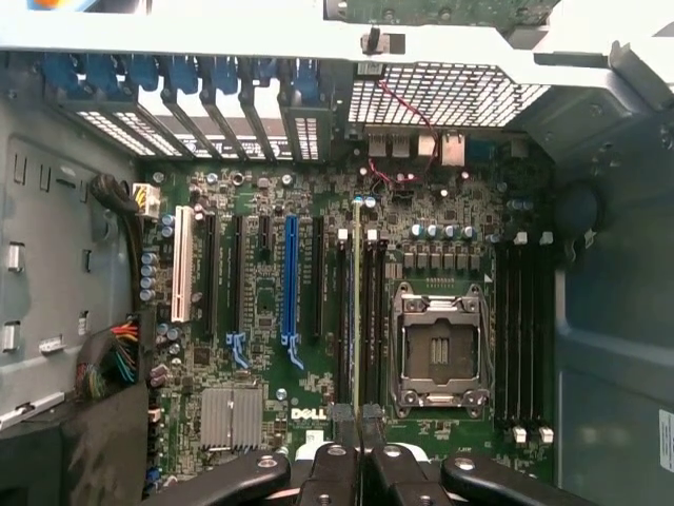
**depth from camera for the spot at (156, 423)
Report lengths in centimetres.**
31.2

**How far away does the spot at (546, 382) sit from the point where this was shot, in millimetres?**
322

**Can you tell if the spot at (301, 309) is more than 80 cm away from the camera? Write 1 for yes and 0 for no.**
0

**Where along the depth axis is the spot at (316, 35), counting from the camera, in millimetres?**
178

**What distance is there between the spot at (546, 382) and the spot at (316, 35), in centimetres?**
29.6

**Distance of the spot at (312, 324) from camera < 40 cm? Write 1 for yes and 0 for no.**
1

